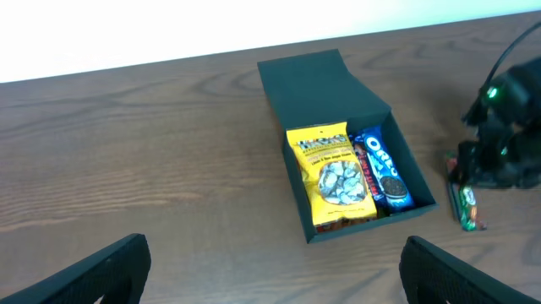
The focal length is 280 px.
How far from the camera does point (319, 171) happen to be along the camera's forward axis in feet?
1.41

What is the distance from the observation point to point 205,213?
487mm

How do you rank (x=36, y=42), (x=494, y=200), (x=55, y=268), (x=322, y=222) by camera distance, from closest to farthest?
(x=322, y=222)
(x=55, y=268)
(x=494, y=200)
(x=36, y=42)

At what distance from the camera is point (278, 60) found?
648 mm

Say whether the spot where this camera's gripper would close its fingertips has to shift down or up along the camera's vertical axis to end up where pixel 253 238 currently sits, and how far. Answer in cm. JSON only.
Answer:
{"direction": "down", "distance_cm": 11.4}

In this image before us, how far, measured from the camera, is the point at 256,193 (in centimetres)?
50.4

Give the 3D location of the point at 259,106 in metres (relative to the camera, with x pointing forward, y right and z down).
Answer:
(0.591, -0.027, -0.097)

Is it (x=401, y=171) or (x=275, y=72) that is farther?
(x=275, y=72)

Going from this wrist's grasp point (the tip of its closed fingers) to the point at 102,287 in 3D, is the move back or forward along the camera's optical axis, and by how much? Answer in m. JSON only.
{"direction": "back", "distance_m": 0.024}

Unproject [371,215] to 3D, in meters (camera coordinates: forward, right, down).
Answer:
(0.430, 0.156, 0.100)

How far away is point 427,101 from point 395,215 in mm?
323

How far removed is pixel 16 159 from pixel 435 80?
0.90m

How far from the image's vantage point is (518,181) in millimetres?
380

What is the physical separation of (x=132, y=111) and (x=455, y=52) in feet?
2.52

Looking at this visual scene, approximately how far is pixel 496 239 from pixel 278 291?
1.261 ft

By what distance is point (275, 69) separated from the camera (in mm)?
634

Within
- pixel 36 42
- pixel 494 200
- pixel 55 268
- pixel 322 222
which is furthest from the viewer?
pixel 36 42

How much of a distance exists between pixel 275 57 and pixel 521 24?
651 mm

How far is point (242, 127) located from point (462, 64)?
54.5 centimetres

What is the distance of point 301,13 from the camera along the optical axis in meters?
0.62

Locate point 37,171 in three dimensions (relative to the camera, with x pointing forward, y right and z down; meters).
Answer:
(0.523, -0.452, 0.036)

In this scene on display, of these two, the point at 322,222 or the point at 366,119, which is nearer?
the point at 322,222

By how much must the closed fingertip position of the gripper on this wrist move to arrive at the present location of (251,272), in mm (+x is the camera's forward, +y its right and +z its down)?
(349, -33, 161)

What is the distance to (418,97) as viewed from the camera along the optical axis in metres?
0.60

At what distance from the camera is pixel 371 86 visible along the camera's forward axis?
617 mm

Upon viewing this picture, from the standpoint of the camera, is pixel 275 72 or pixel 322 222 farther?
pixel 275 72

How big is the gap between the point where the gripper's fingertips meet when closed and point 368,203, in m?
0.36
